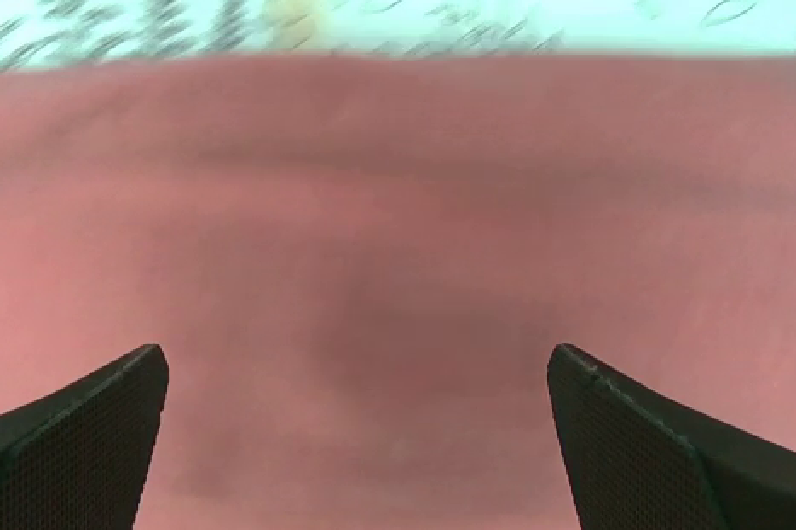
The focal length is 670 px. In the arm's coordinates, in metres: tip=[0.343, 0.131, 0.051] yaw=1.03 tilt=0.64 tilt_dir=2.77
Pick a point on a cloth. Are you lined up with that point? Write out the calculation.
Cloth: pixel (358, 247)
Where the gripper would land, going straight down: (373, 312)
Offset right in the image: about -0.004 m
Offset up in the image: about 0.018 m
Image right, in the arm's axes = (cos(yaw), sin(yaw)) = (cos(1.03), sin(1.03)) = (0.515, 0.857)
Image up, in the arm's axes = (-sin(yaw), cos(yaw)) = (-0.857, 0.515)
Move = offset right * image right + offset up * image up = -0.004 * (0.515, 0.857) + 0.018 * (-0.857, 0.515) = (-0.017, 0.006) m
New position = tip + move = (0.343, 0.131) + (-0.017, 0.006) = (0.326, 0.137) m
Length of the move = sqrt((-0.017)^2 + 0.006^2) = 0.018 m
Lined up (within 0.02 m)? 0.018 < 0.02, so yes
